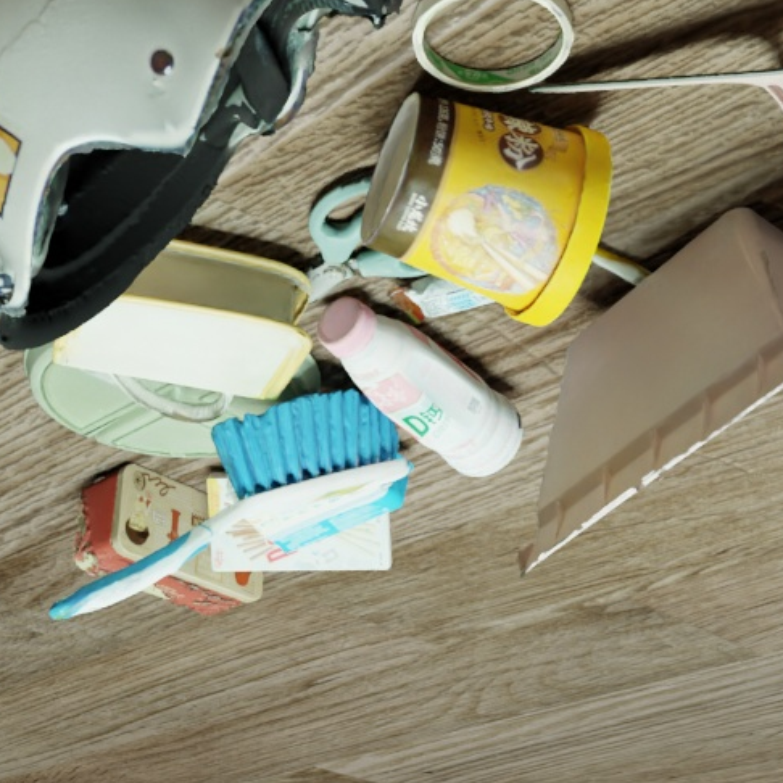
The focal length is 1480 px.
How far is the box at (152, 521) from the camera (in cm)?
132.3
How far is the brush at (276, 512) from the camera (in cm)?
105.2
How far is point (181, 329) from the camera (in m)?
0.987
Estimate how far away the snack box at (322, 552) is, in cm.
128.0
